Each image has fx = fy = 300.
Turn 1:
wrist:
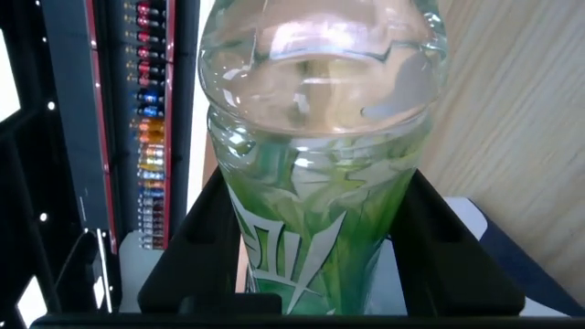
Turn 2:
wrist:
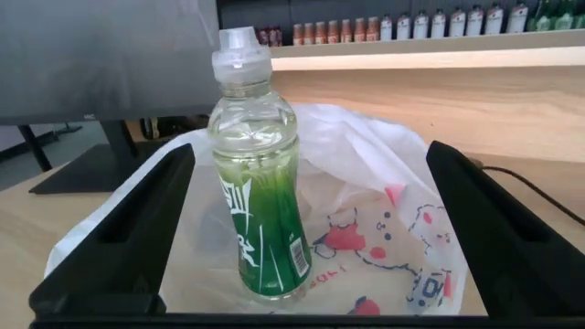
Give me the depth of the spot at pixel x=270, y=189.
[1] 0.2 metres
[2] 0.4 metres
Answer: 1
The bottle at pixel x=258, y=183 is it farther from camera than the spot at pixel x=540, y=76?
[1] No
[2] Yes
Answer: 1
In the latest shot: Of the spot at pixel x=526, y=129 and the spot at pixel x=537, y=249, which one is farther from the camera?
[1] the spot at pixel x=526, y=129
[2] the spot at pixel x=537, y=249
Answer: 1
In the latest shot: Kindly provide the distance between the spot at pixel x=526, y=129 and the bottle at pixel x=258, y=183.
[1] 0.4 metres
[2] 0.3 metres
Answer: 1
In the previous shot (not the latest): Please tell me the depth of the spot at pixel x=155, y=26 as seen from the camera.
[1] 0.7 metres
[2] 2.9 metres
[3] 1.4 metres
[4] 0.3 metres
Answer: 3
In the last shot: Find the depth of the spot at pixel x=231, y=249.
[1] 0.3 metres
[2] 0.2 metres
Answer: 1
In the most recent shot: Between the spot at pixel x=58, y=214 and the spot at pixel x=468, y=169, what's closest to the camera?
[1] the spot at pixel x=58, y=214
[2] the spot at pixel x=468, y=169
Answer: 2
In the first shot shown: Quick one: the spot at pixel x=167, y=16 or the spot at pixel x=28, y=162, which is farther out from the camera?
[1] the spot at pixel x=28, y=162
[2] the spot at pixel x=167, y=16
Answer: 1
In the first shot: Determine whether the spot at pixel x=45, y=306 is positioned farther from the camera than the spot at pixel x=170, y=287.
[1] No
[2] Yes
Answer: 2
